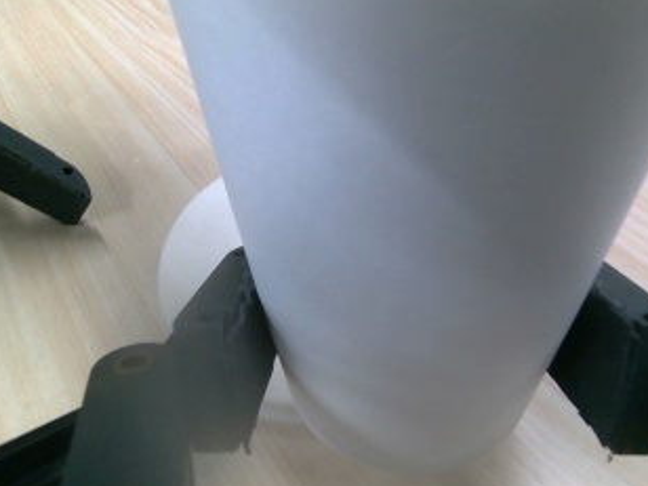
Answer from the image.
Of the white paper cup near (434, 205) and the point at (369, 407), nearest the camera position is the white paper cup near (434, 205).
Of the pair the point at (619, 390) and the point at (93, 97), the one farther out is the point at (93, 97).
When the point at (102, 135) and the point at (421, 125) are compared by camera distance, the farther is the point at (102, 135).
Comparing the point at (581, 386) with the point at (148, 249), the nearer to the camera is the point at (581, 386).
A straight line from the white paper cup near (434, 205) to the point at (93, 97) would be 24 centimetres long.
